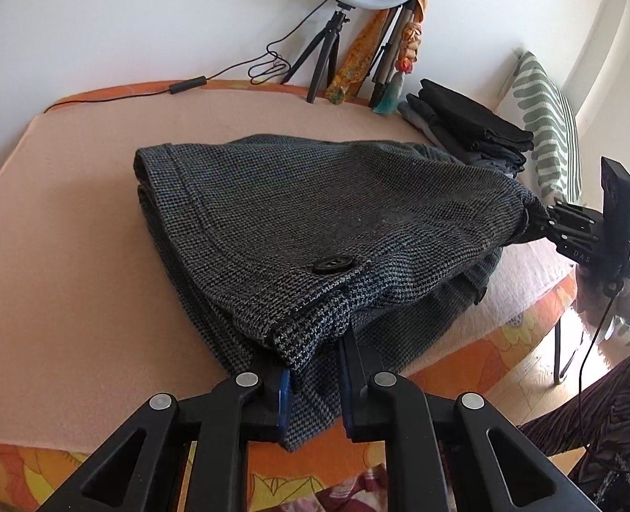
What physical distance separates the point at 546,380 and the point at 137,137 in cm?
132.5

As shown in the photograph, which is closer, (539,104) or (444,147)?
(444,147)

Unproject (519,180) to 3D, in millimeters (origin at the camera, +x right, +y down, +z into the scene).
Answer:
(668, -245, 730)

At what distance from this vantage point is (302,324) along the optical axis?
0.094m

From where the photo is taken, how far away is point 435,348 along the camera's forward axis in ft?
0.698

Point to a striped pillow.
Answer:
(550, 129)

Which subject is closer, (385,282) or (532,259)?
(385,282)

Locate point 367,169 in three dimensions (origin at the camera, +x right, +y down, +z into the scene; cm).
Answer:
(4.7, -7.7, 24.2)

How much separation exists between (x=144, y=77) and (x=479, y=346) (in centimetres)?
68.3

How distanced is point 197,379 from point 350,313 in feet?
0.373

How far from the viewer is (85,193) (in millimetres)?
214

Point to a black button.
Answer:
(330,264)

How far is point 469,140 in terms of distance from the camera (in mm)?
458

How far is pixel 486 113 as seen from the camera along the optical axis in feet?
1.712

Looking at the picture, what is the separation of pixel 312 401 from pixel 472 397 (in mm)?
108

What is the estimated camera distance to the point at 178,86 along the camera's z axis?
0.387 meters

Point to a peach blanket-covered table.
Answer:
(67, 231)

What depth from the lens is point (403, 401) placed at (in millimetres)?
66

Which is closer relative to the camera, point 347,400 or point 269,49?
point 347,400

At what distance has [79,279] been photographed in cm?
16.3
